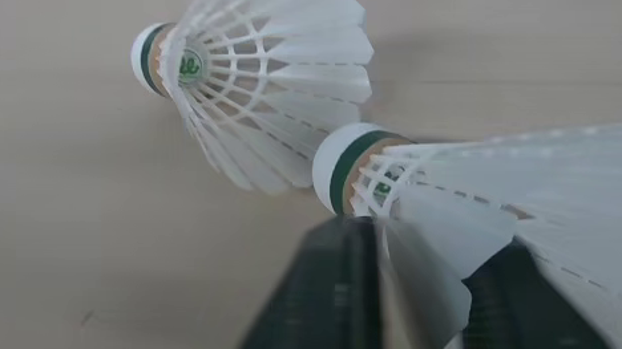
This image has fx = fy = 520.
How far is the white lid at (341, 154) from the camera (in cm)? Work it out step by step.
Physical span ≈ 2.3 cm
Edge pixels: (316, 195), (361, 123)
Span in the image = sqrt((361 - 316)^2 + (195 - 123)^2) = 85 px
Depth = focal length * physical span / span in the image = 520 * 2.3 / 85 = 14.1 cm
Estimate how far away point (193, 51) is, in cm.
16.2
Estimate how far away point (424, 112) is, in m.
0.182
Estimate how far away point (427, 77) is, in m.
0.189
